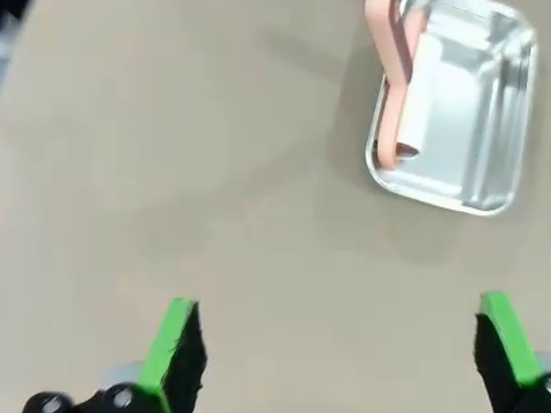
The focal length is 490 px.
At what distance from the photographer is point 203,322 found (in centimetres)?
40.9

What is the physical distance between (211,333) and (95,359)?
11.0cm

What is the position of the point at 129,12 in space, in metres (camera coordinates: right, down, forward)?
(-0.143, -0.181, 0.431)

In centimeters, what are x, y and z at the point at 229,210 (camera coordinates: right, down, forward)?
(-3.9, 0.4, 41.7)

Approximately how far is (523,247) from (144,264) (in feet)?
1.117

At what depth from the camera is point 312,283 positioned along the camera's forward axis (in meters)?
0.412

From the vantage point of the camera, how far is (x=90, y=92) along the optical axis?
42.5 centimetres

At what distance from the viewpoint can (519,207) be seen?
0.417 meters

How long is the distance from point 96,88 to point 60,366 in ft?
0.832

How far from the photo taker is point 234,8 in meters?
0.432

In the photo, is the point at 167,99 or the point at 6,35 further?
the point at 6,35

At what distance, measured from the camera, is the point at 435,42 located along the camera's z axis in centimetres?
38.4

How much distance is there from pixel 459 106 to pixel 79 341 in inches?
15.99

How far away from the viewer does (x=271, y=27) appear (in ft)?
1.413

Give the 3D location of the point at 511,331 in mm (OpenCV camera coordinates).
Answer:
(60, 33, 115)

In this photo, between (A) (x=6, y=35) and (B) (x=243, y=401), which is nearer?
(B) (x=243, y=401)

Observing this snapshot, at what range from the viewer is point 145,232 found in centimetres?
41.5

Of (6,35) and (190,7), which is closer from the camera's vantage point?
(190,7)

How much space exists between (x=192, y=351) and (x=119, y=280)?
11.60 inches

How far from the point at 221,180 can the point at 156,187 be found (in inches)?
2.25

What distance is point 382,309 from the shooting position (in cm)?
41.0
